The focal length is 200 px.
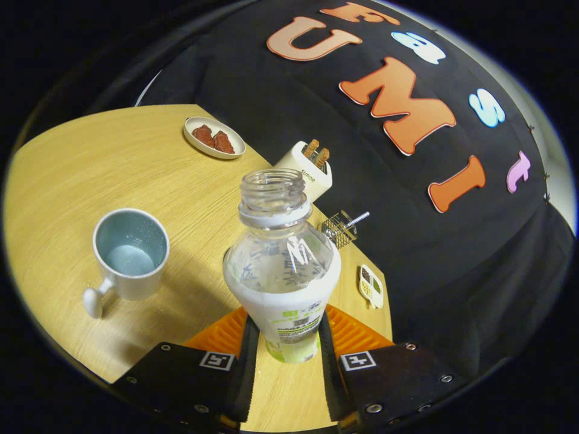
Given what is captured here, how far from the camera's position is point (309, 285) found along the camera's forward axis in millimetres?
77

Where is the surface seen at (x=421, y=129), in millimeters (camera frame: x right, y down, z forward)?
(420, -330, 469)

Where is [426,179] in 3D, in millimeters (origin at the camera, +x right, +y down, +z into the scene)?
(467, -151, 548)

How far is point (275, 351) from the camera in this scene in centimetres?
12.3

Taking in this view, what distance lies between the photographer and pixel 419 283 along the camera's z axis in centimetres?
74.6

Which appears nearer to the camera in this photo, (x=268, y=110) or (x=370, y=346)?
(x=370, y=346)

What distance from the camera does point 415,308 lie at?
29.39 inches

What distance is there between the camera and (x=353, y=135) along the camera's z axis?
553 mm

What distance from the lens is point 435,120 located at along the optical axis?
0.436 metres

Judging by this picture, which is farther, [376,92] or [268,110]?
[268,110]

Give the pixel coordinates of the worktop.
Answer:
(79, 169)

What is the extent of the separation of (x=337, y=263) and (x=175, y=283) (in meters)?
0.222

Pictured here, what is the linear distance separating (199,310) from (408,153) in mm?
699

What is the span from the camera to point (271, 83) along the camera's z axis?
53.0 cm

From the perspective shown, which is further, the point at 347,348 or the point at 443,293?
the point at 443,293

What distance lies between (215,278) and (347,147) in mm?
560

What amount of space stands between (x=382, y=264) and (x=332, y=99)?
2.471ft

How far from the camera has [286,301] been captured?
7.5 centimetres

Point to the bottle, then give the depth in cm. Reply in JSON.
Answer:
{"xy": [281, 265], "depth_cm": 7.9}
